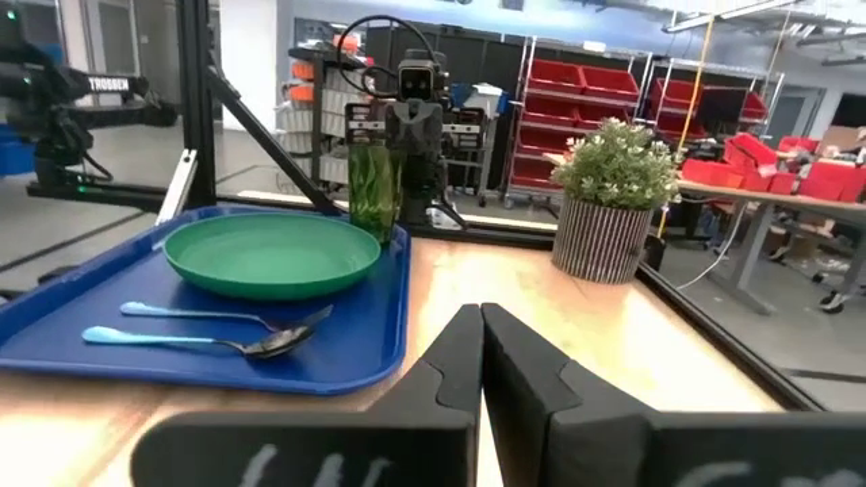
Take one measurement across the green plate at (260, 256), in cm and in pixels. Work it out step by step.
True size: about 23.3 cm
Edges: (167, 256), (378, 256)
Apparent size = 378 - 167 = 211 px
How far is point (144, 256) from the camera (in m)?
0.536
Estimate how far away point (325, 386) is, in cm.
32.4
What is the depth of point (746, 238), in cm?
296.1
